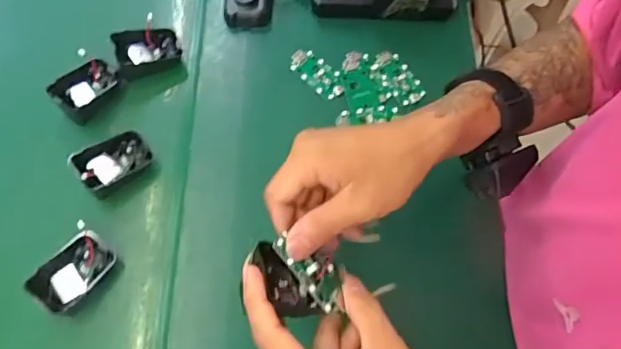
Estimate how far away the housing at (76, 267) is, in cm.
45.3
